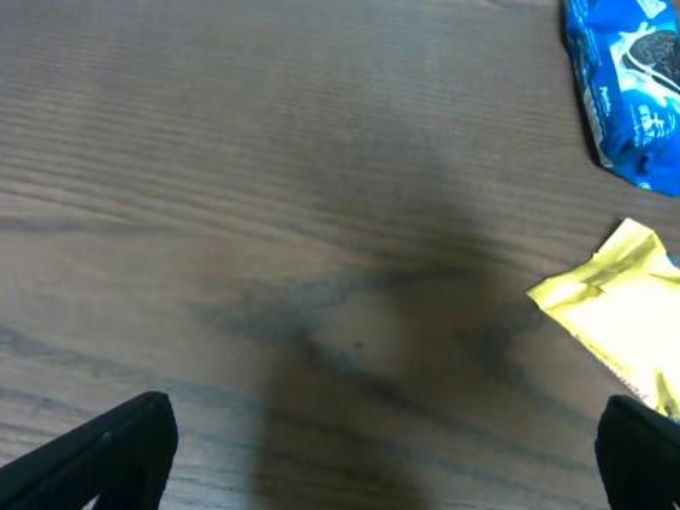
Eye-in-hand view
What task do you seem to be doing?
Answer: Possibly picking up snack packets
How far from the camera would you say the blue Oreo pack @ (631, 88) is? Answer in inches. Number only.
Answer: 8.0
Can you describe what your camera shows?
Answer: Two black gripper fingers are open above a dark wooden surface, with a blue cookie packet and a yellow packet partly in view on the right.
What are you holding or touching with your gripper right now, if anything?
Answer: Your gripper is open and isn't holding anything.
